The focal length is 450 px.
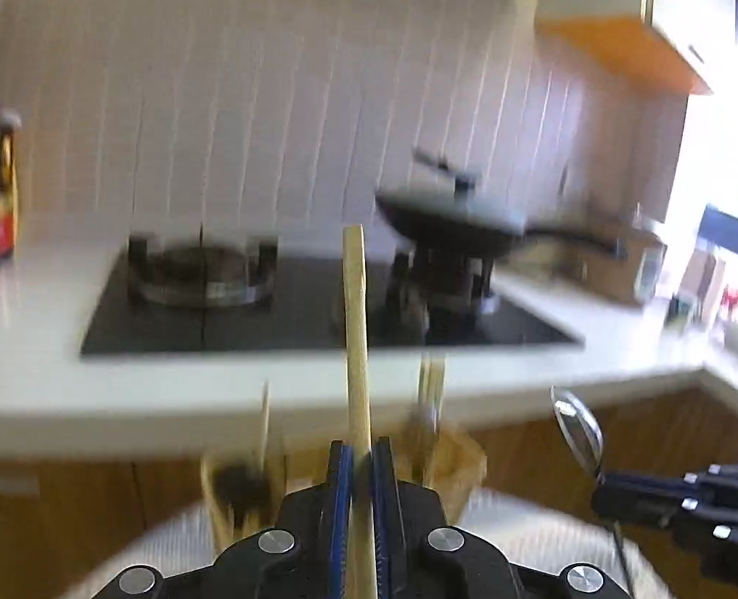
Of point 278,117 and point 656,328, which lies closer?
point 278,117

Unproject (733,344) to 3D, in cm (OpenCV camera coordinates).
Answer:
(104.3, 9.5, 95.7)

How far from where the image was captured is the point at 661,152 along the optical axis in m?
1.171

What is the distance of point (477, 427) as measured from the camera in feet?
1.755

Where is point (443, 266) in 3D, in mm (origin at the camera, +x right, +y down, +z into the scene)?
(132, -60, 793)

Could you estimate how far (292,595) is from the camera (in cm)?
6.2

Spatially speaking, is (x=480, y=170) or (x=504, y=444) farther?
(x=480, y=170)

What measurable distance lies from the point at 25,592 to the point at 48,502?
20.4cm

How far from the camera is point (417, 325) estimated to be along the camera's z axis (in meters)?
0.588

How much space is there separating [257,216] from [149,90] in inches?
14.13

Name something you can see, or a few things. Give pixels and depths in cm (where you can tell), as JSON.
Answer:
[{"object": "black gas hob", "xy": [292, 315], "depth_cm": 57.5}, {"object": "pale wooden chopstick", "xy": [357, 329], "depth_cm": 13.9}, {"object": "spoon", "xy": [578, 423]}]

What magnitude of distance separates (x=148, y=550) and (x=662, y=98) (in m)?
1.692

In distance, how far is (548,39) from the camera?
1012mm

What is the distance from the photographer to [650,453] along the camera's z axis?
829 millimetres

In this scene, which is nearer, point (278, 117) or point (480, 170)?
point (278, 117)

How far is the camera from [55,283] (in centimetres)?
54.5

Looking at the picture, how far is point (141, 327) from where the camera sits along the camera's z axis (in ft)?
1.527

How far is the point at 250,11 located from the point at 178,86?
0.210 metres
